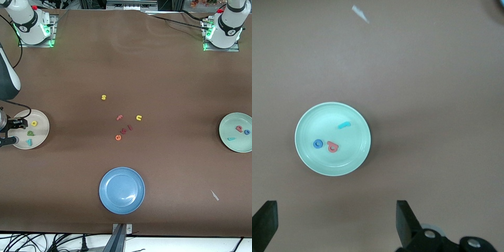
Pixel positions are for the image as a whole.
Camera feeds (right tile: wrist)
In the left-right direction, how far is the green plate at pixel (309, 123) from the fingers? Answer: 9.7 cm to the left
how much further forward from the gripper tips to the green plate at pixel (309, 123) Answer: 38.2 cm
